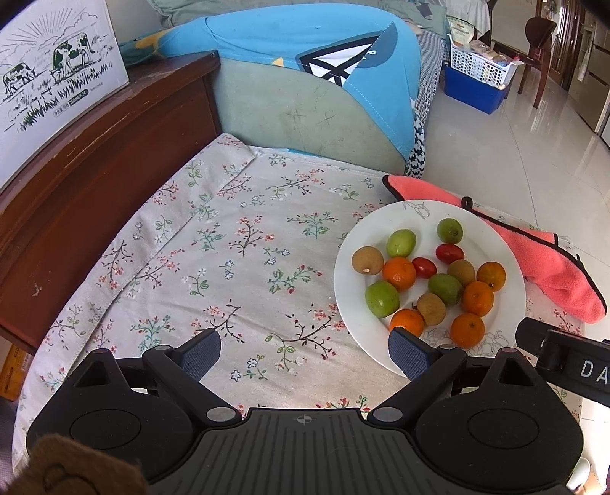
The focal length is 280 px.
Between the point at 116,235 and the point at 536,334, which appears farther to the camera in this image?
the point at 116,235

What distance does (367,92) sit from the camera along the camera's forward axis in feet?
1.032

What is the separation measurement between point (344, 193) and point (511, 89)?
255.8 cm

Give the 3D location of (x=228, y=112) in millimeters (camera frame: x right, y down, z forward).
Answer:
(-131, -257, 425)

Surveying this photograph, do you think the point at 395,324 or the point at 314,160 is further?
the point at 314,160

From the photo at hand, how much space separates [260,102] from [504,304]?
42.8 cm

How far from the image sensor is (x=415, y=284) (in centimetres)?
26.9

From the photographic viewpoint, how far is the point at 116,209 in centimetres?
29.7

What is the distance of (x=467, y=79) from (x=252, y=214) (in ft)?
5.382

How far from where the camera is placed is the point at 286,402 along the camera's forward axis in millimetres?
220

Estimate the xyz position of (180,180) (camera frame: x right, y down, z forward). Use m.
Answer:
(-0.173, -0.115, 0.356)

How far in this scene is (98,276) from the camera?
0.266 meters

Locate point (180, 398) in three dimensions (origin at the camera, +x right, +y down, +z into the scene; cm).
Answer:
(-3.4, 3.7, 6.6)

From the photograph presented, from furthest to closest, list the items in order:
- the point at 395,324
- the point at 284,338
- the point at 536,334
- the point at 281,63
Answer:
the point at 281,63 → the point at 284,338 → the point at 395,324 → the point at 536,334

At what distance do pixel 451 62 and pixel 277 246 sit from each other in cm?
169.9

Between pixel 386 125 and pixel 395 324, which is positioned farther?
pixel 386 125

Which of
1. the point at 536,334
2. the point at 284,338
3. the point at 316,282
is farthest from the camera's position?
the point at 316,282

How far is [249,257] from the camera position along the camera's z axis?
0.312 metres

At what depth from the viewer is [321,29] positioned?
0.876ft

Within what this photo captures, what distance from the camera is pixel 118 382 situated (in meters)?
0.065

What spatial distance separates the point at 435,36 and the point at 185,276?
1746 millimetres

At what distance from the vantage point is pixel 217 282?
0.958ft

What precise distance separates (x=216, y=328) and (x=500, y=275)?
0.282m
